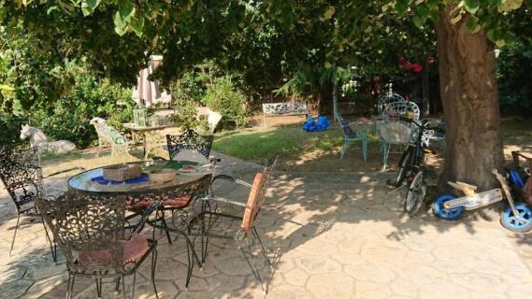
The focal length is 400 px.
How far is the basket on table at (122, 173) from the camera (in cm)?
401.2
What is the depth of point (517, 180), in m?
4.52
